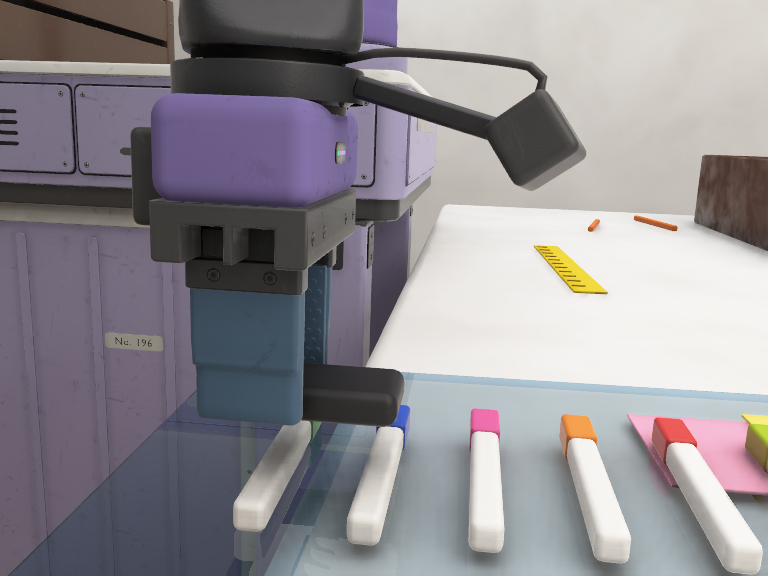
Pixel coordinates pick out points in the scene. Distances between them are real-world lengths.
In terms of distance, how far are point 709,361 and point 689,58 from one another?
1.954 meters

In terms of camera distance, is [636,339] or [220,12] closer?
[220,12]

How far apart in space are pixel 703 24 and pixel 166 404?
2.009m

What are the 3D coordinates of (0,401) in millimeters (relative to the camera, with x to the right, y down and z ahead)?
(-458, 136, 853)

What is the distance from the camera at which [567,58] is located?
220.5cm

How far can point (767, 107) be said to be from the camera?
2162mm

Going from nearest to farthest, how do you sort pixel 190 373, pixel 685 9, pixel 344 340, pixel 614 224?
1. pixel 344 340
2. pixel 190 373
3. pixel 614 224
4. pixel 685 9

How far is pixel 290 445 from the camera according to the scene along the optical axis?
0.989 feet

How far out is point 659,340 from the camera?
0.545m

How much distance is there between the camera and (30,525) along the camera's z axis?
2.902 ft

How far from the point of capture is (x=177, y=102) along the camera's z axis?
222 millimetres

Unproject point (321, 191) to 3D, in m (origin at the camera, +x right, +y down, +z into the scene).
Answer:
(-0.021, -0.032, 0.240)

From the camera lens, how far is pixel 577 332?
560mm

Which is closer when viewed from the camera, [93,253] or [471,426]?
[471,426]

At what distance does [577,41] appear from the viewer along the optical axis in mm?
2191

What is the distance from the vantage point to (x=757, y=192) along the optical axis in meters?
1.070

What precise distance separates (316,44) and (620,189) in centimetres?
218.3

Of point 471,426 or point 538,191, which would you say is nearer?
point 471,426

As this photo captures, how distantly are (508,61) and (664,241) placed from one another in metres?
0.950

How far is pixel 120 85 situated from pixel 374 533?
0.625 metres

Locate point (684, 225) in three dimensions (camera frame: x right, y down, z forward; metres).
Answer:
(0.559, -0.116, 1.328)

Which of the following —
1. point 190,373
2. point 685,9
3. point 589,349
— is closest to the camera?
point 589,349

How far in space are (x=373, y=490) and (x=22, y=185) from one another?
0.664m
